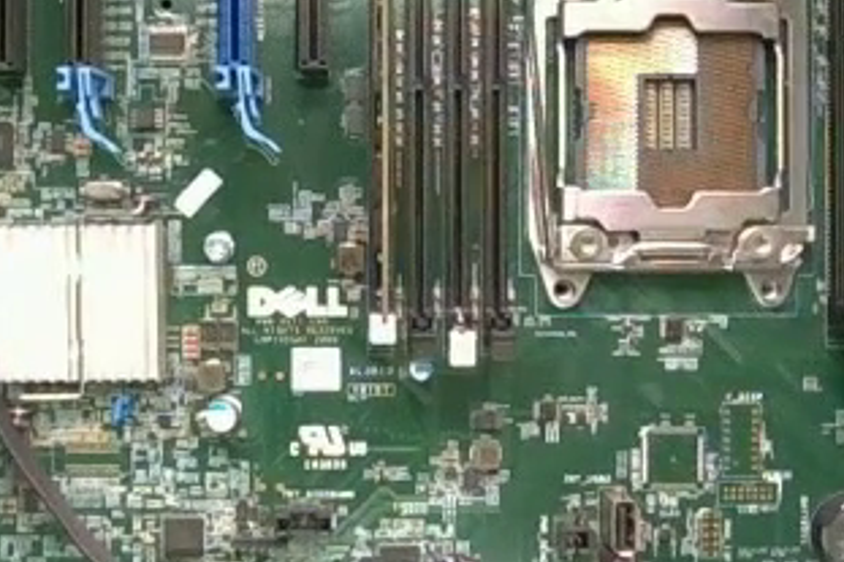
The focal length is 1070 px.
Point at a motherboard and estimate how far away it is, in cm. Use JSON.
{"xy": [470, 150], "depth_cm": 28.9}
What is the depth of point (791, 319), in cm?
29.1
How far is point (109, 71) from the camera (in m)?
0.290
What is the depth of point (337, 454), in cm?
29.1
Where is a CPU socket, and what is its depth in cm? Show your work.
Location: (671, 61)
Opposite edges: (527, 114), (810, 114)
Size in pixels = 810 − 527 = 283 px
Real size ≈ 7.8 cm
Distance = focal length × real size ÷ size in pixels = 1070 × 7.8 ÷ 283 = 29.5 cm
